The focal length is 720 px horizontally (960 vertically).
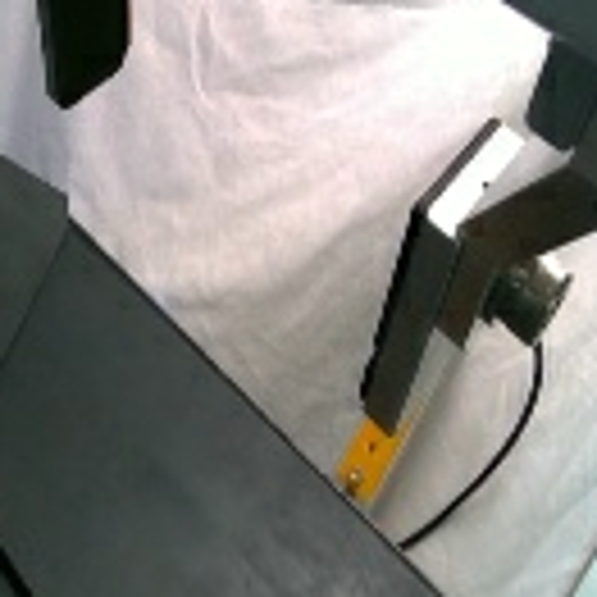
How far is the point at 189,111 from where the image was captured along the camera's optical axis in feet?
2.38

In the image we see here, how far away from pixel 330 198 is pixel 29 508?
328 millimetres

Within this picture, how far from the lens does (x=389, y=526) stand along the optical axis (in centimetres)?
61.2

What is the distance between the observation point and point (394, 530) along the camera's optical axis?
611 mm

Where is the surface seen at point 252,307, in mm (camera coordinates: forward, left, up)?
(647, 42, -7)

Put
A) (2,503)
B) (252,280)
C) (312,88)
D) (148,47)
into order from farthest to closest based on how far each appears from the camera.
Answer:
(148,47), (312,88), (252,280), (2,503)

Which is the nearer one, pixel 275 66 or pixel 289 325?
pixel 289 325

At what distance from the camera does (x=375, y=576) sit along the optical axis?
488 millimetres

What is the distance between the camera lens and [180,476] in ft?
1.66

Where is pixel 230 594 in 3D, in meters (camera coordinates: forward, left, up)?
(0.461, 0.045, -0.146)

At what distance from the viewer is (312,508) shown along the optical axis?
0.51m

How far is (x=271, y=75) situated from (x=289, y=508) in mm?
346

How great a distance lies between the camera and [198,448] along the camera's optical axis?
0.52 meters

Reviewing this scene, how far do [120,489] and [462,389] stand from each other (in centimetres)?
29.0

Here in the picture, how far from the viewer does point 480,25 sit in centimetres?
64.9

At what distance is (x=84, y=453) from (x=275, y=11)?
0.40 m

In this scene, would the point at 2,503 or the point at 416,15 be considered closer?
the point at 2,503

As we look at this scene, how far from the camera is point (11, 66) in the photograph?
825 mm

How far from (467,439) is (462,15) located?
276 millimetres

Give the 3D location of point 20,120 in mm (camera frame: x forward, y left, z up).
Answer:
(810, 327, 158)

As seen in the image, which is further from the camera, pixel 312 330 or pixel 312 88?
pixel 312 88

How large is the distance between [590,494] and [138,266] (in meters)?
0.41

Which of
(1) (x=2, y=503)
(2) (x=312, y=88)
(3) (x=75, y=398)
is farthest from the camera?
(2) (x=312, y=88)
